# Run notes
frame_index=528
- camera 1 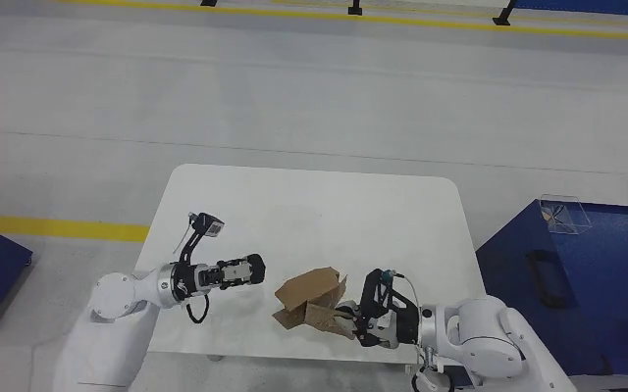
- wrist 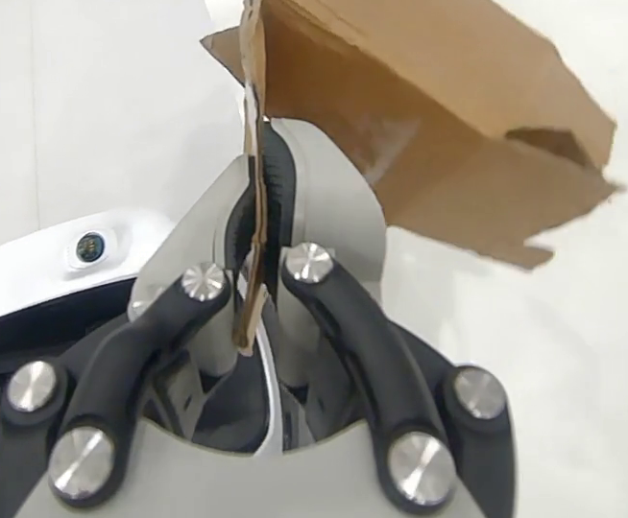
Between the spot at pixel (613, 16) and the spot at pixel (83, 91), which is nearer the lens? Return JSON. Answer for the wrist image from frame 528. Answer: {"estimate": "spot at pixel (613, 16)"}
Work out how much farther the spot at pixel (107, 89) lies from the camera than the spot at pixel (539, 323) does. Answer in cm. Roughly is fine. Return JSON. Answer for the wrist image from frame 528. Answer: {"estimate_cm": 83}
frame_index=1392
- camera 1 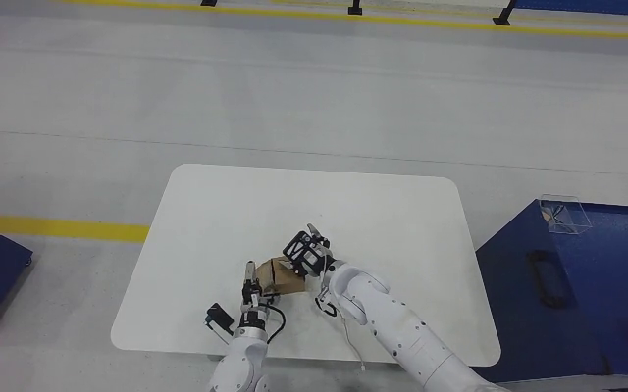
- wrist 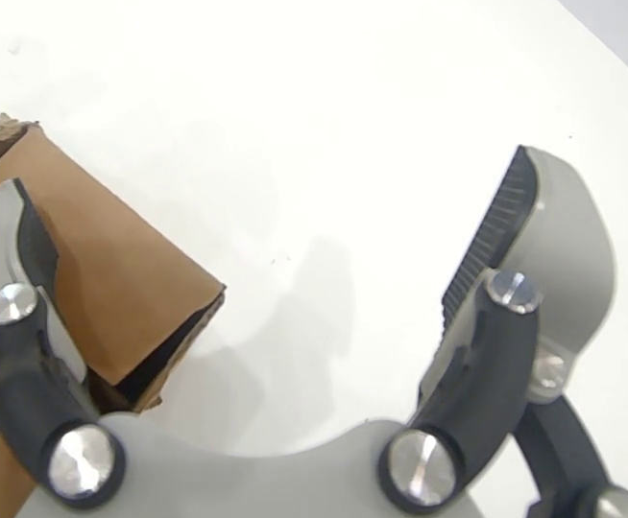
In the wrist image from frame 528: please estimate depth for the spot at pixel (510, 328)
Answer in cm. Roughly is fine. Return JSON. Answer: {"estimate_cm": 35}
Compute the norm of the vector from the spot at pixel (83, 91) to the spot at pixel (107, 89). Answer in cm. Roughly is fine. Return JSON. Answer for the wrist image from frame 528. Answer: {"estimate_cm": 8}
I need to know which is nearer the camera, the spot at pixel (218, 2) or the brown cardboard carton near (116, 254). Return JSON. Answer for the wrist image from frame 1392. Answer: {"estimate": "brown cardboard carton near (116, 254)"}
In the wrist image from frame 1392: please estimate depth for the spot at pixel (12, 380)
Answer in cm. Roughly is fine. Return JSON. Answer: {"estimate_cm": 7}
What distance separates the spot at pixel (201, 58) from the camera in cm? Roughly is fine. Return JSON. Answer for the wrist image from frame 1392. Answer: {"estimate_cm": 24}
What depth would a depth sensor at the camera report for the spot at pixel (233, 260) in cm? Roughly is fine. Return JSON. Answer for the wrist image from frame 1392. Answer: {"estimate_cm": 22}
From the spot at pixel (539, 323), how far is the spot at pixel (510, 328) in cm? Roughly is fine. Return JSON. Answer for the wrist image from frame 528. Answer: {"estimate_cm": 2}
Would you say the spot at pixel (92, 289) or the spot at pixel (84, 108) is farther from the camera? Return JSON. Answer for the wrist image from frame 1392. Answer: {"estimate": "spot at pixel (84, 108)"}
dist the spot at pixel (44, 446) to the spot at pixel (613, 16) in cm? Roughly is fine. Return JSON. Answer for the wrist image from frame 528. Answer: {"estimate_cm": 47}
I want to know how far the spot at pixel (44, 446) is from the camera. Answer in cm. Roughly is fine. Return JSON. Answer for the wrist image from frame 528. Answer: {"estimate_cm": 7}
